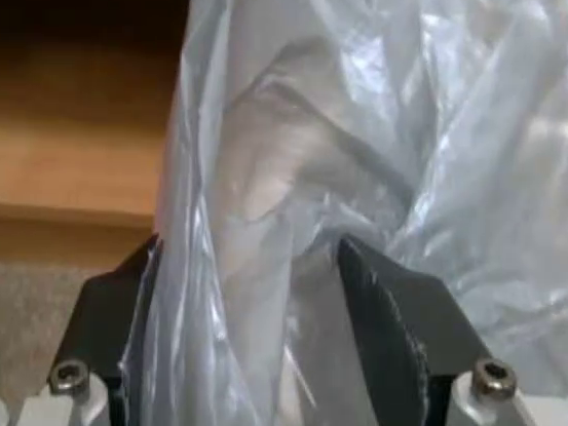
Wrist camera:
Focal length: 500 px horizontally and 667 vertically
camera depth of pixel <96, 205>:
15.4 in
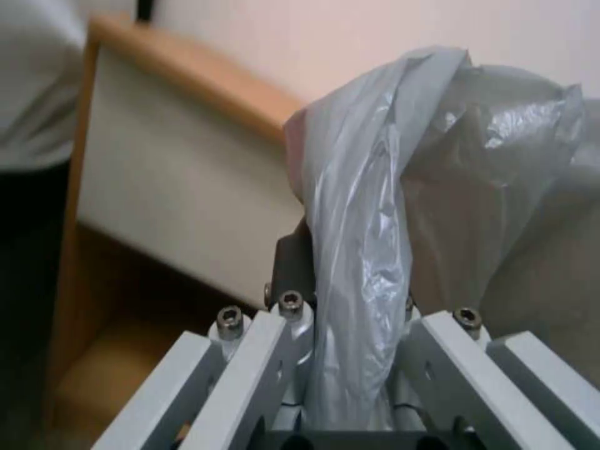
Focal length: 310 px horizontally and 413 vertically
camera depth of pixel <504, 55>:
23.5 in
